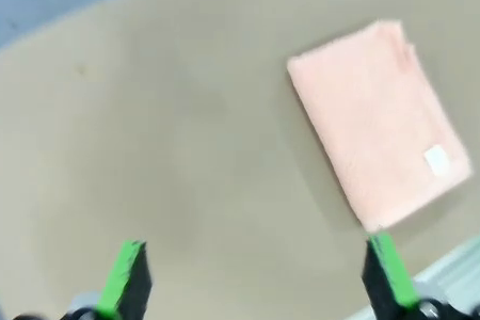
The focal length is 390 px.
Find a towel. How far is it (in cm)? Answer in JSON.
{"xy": [377, 121], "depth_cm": 51.4}
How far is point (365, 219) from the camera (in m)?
0.498
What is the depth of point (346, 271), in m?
0.522
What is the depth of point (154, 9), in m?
0.561
